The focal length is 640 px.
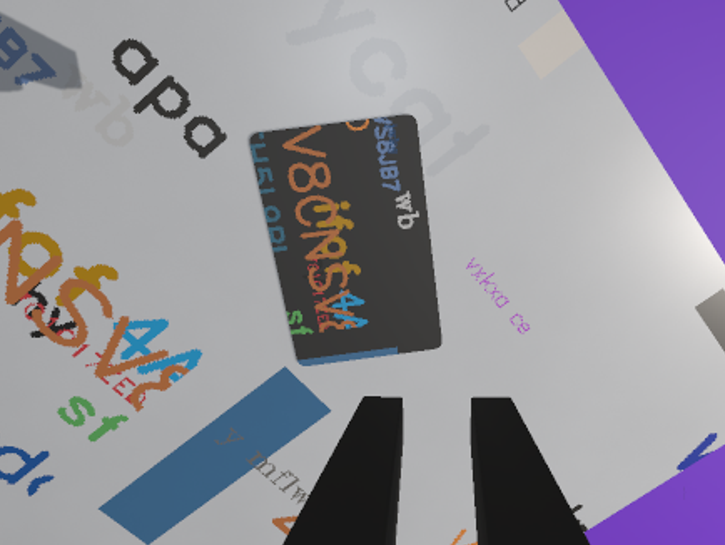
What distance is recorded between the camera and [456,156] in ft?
0.684

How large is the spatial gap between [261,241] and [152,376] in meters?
0.068

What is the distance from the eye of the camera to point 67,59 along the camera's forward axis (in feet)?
0.661

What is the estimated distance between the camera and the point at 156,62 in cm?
20.1

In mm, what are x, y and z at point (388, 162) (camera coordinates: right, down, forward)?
(9, -36, 209)

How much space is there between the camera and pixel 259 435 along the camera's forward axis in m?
0.251

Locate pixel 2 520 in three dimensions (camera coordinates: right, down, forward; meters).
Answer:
(-0.142, 0.098, 0.268)

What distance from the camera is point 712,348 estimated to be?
9.18 inches

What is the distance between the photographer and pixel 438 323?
0.231 metres

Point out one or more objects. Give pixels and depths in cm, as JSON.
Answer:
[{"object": "card", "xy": [349, 238], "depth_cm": 21.9}]

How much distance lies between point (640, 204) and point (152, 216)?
166mm

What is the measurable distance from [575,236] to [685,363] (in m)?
0.073

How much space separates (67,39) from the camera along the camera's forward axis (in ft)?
0.653

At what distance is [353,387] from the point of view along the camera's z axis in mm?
242
